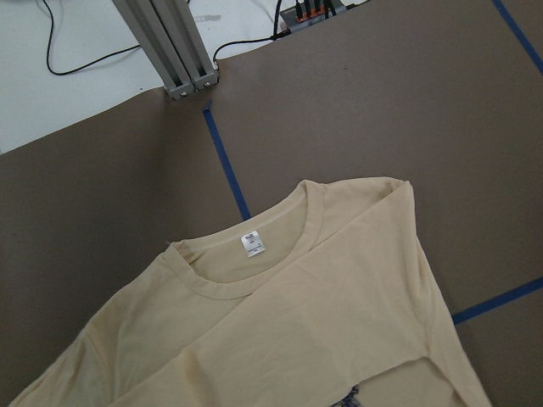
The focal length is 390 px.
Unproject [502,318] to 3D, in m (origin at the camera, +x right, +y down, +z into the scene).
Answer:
(0.238, 0.121, 0.406)

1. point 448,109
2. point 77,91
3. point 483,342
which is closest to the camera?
point 483,342

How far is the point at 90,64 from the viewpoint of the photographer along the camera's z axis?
673 millimetres

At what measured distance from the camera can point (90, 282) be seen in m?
0.462

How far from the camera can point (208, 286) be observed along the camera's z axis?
1.462 ft

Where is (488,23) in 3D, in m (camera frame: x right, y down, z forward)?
(0.275, -0.228, 0.498)

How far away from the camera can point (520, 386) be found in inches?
15.23

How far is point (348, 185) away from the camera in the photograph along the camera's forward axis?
0.460m

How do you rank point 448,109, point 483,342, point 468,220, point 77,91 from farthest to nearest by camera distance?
1. point 77,91
2. point 448,109
3. point 468,220
4. point 483,342

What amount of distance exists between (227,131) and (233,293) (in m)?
0.201

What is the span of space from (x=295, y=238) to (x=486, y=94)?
29.0 cm

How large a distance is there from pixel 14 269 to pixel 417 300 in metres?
0.472

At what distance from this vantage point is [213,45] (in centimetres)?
65.7

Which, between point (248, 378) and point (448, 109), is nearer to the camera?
point (248, 378)

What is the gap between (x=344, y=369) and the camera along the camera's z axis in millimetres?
404

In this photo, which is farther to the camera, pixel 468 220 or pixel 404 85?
pixel 404 85

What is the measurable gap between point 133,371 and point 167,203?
19.2 cm

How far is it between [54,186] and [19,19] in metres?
0.422

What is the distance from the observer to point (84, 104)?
2.140ft

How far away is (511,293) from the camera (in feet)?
1.349

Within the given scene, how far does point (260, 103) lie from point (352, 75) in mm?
121

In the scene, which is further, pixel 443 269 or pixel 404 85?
pixel 404 85

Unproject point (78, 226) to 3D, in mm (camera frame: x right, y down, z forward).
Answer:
(-239, 30, 482)
